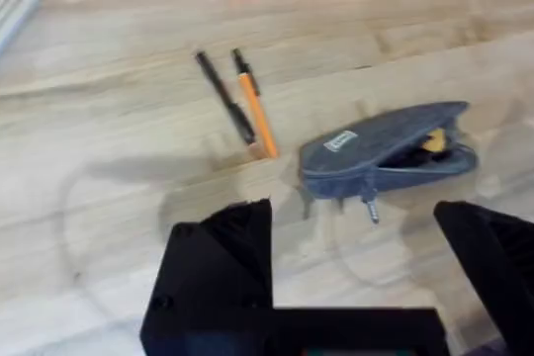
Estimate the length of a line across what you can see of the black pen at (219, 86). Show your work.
True size ≈ 13.2 cm
Edge pixels: (199, 51), (254, 144)
Apparent size = √((254 − 199)² + (144 − 51)²) = 108 px
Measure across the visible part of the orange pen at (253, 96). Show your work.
True size ≈ 14.7 cm
Edge pixels: (236, 48), (275, 157)
Apparent size = √((275 − 236)² + (157 − 48)²) = 116 px
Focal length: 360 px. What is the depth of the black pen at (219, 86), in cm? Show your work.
Distance from the camera = focal length × true size / apparent size = 360 × 13.2 / 108 = 44.0 cm
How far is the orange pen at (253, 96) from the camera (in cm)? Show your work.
Distance from the camera = focal length × true size / apparent size = 360 × 14.7 / 116 = 45.6 cm
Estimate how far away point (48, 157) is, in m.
0.40
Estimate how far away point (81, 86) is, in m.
0.41
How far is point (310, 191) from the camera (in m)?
0.48
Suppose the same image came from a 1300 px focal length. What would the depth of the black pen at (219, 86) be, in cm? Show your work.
Distance from the camera = focal length × true size / apparent size = 1300 × 13.2 / 108 = 158.9 cm
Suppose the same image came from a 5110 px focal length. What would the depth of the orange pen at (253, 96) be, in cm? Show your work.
Distance from the camera = focal length × true size / apparent size = 5110 × 14.7 / 116 = 647.6 cm
